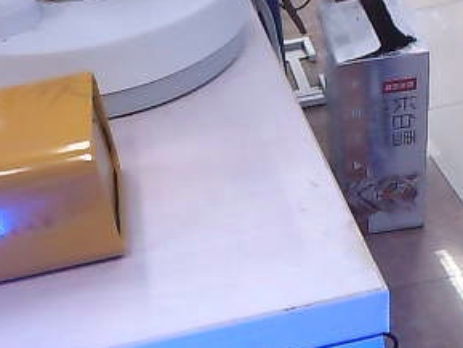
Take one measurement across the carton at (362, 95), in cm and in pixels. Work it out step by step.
True size ≈ 17.9 cm
Opposite edges: (327, 98), (428, 90)
Apparent size = √((428 - 327)² + (98 - 90)²) = 101 px
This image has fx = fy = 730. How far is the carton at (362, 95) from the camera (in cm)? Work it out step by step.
Depth = focal length × true size / apparent size = 730 × 17.9 / 101 = 129.4 cm
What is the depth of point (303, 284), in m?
0.31
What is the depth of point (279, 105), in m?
0.43
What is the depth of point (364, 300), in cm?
30.1
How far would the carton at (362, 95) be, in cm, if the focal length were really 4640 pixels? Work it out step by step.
Depth = focal length × true size / apparent size = 4640 × 17.9 / 101 = 822.3 cm
